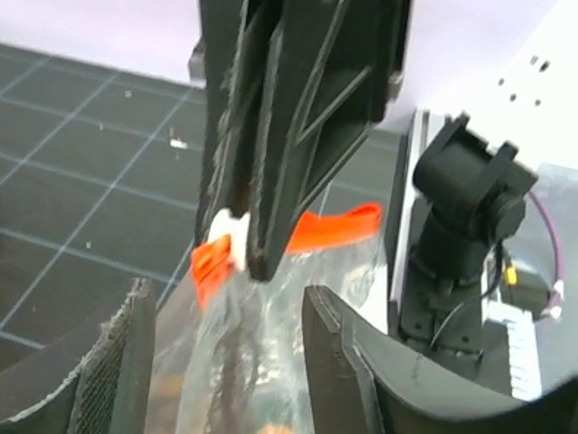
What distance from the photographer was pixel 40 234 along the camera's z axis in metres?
0.53

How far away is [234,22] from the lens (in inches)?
6.12

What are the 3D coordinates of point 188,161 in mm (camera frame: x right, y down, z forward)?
(-115, -63, 649)

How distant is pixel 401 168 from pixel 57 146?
15.83 inches

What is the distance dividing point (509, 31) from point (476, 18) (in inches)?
1.72

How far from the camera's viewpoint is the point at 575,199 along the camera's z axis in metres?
0.69

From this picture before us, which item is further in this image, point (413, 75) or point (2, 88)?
point (413, 75)

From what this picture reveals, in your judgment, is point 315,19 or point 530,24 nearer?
point 315,19

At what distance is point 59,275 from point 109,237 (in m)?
0.06

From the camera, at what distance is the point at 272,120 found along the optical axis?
0.502 feet

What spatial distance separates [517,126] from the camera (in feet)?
1.46

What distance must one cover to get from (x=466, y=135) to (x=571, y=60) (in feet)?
0.29

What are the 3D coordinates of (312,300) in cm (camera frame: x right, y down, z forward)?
(0.5, 1.9, 13.3)

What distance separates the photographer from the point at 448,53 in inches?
29.82

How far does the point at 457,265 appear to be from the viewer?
1.715 ft

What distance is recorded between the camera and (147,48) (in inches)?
32.02

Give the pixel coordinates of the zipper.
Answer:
(335, 228)

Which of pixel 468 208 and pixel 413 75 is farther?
pixel 413 75
